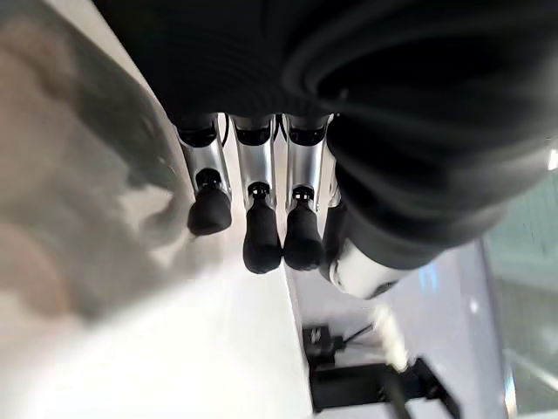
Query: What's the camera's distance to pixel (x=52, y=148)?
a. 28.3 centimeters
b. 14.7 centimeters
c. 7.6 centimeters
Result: c
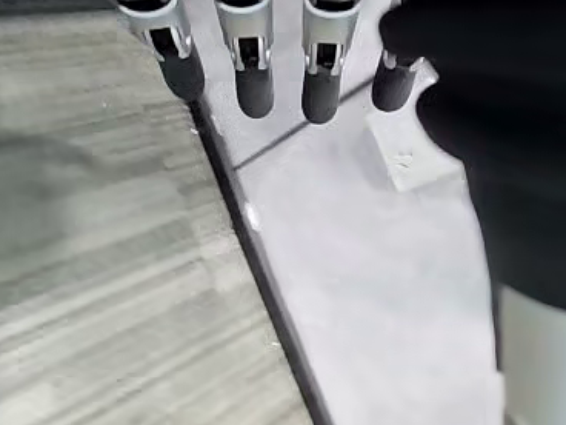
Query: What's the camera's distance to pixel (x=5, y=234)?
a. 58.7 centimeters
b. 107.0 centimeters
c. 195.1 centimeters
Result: a
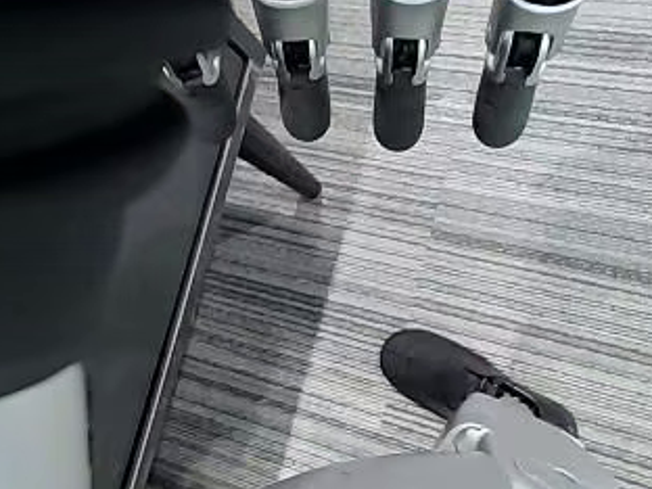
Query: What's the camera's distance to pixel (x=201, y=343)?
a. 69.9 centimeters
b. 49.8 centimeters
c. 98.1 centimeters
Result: a
